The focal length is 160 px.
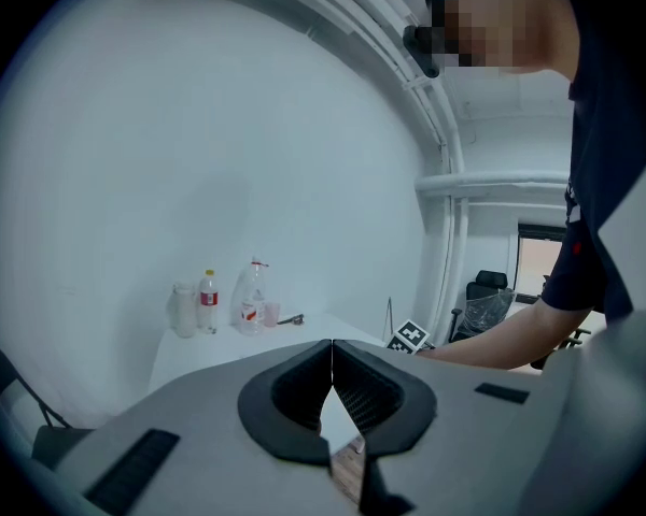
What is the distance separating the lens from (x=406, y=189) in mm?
1525

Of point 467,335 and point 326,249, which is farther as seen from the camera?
point 467,335

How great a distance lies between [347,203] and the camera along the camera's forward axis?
3.286 ft

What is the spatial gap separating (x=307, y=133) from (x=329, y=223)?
1.715 feet

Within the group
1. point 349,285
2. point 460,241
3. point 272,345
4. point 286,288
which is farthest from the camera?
point 460,241

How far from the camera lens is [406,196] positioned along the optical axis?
1.53 meters

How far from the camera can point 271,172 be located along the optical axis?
0.68m

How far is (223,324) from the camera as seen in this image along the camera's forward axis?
61.3 cm

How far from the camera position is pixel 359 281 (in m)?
1.16

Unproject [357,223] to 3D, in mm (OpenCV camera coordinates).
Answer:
(240, -242, 1086)

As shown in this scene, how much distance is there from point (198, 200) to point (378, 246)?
3.920ft

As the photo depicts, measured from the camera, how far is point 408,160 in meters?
1.54

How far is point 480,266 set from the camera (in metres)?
1.41

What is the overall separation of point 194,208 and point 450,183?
210.5 centimetres

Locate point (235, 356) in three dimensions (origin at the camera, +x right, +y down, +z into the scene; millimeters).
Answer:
(-286, 316, 443)

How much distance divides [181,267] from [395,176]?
1.69 meters

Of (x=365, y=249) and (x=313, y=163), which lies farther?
(x=365, y=249)

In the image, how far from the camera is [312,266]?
34.87 inches

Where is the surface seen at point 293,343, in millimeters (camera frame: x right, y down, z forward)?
(-117, 333, 583)

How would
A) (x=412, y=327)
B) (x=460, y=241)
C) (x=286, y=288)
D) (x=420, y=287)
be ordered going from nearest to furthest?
(x=412, y=327) < (x=286, y=288) < (x=460, y=241) < (x=420, y=287)

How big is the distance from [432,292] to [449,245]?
669 mm

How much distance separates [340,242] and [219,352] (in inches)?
32.60

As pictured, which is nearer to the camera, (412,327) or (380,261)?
(412,327)
